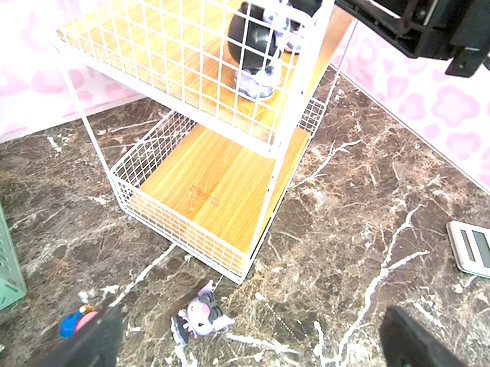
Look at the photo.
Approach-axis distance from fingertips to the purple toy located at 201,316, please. 133 millimeters
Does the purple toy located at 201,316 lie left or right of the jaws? left
